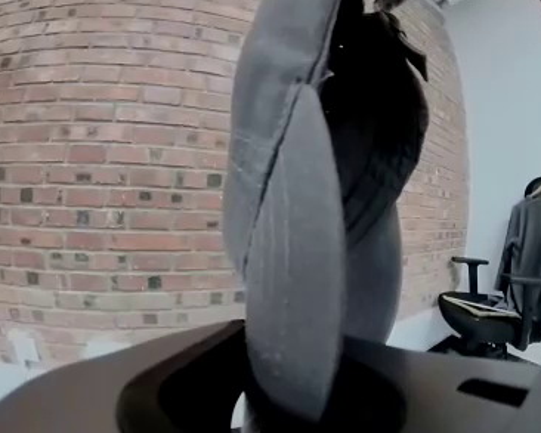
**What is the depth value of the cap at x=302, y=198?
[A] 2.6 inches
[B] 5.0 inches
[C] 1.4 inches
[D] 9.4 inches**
A

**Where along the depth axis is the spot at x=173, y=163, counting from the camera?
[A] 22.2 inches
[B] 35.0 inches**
A

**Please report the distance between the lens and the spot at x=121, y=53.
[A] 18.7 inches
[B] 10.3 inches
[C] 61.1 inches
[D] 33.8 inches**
A

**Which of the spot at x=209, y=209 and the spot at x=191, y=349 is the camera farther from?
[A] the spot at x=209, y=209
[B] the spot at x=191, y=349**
A

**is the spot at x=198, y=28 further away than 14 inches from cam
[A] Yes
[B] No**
A

